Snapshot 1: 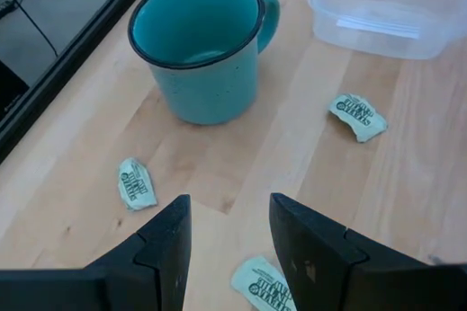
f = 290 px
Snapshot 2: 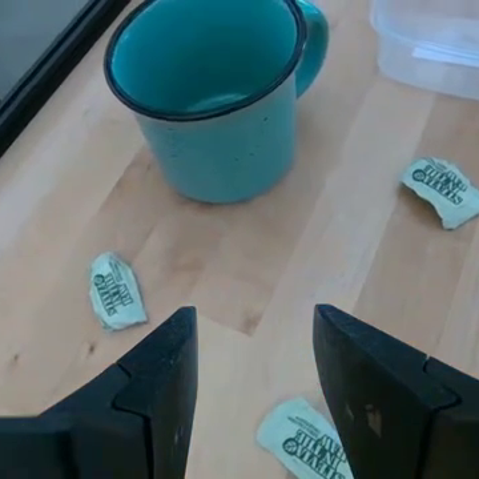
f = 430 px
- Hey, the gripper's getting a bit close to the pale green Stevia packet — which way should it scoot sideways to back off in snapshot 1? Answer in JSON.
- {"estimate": "left"}
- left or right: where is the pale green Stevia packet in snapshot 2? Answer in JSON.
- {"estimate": "right"}
